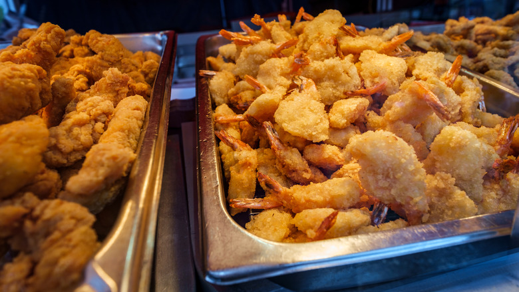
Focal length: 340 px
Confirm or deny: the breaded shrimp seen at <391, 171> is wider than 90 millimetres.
no
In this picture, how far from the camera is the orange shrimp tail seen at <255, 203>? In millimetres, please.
Looks like 277 millimetres.
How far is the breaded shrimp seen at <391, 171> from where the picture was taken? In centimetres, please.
25.2 centimetres, roughly.
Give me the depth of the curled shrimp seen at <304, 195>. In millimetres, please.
Roughly 268 millimetres.
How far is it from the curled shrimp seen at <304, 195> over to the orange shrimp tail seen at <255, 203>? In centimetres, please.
Around 4.1 centimetres, point to point.
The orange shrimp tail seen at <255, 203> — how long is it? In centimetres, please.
Around 4.3 centimetres long.
